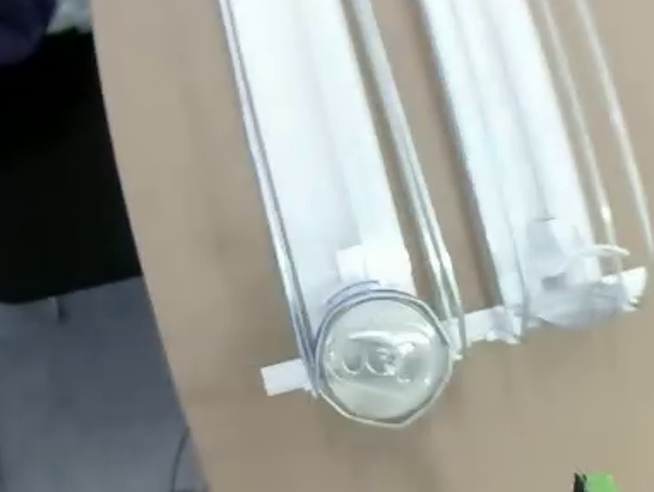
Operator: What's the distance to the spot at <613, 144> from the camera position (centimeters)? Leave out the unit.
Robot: 36.7
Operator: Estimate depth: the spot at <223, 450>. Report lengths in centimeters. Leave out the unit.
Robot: 36.4
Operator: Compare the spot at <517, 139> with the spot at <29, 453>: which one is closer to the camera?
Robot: spot at <517, 139>
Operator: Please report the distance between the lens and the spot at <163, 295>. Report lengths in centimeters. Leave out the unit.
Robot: 36.8
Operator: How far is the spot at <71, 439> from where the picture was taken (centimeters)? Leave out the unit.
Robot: 129.7
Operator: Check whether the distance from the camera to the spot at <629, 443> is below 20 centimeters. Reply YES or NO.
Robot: NO.
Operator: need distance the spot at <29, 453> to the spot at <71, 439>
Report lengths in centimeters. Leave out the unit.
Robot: 12.4
